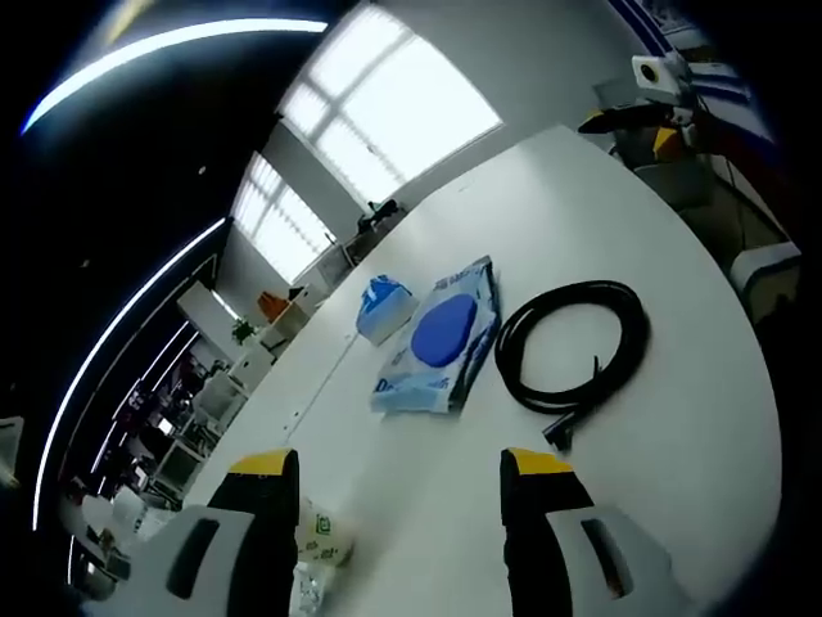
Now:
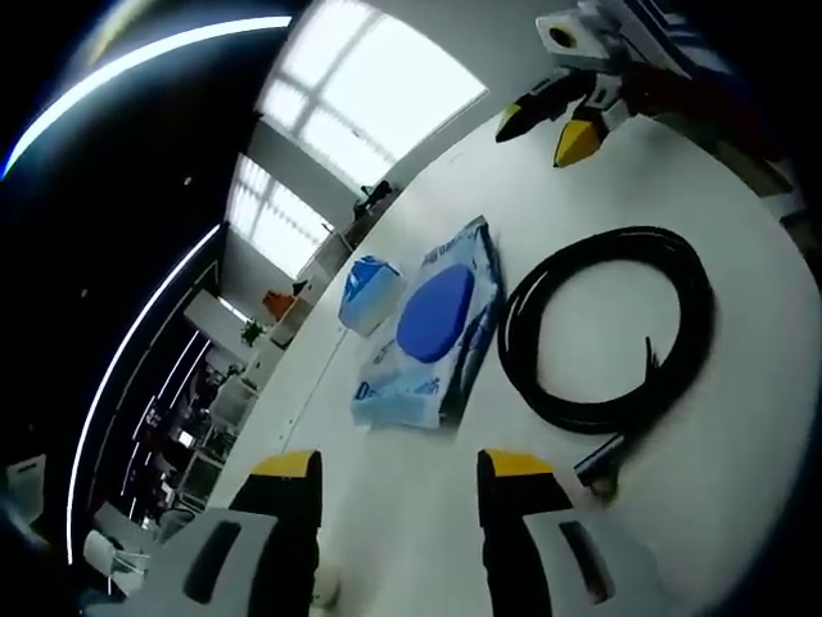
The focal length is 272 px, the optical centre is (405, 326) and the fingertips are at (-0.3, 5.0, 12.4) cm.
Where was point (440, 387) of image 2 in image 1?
[449, 384]
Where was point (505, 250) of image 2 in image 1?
[503, 285]
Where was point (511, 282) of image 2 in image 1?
[506, 312]
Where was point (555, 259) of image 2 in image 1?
[540, 299]
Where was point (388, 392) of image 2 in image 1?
[404, 387]
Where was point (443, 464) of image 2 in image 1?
[451, 443]
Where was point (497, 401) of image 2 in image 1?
[491, 395]
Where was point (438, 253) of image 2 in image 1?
[448, 282]
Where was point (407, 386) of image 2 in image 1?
[421, 383]
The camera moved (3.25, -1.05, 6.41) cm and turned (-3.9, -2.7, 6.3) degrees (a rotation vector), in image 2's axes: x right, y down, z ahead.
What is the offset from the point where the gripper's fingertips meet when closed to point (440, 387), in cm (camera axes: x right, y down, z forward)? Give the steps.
Match in image 1: (449, 384)
Lens distortion: small
Without the rotation = (449, 384) rotated by (3.9, 2.7, -6.3) degrees = (467, 360)
Parallax in x = 467 - 440 = 27 px
Pixels from centre = 467 - 405 = 62 px
Depth = (focal length × move right - pixels from centre × move ahead) / parallax = (272 × 3.25 - 62 × 6.41) / 27 = (884 - 397.42) / 27 = 486.58 / 27 = 18.0 cm
Right of the camera ≈ 2.4 cm
Down from the camera ≈ 4.2 cm
Offset = (right, down, depth) - fingertips = (2.4, 4.2, 18.0) - (-0.3, 5.0, 12.4) = (2.7, -0.8, 5.6) cm
Between the fingers? no
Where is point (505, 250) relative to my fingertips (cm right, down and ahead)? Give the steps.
Match in image 1: (503, 285)
Lens distortion: small
Without the rotation = (503, 285) rotated by (3.9, 2.7, -6.3) degrees = (513, 253)
Parallax in x = 513 - 505 = 8 px, too small to triangulate
Estimated depth ≈ 25.3 cm
Right of the camera ≈ 10.1 cm
Down from the camera ≈ -7.7 cm
Offset = (right, down, depth) - fingertips = (10.1, -7.7, 25.3) - (-0.3, 5.0, 12.4) = (10.4, -12.7, 12.9) cm
Between the fingers? no
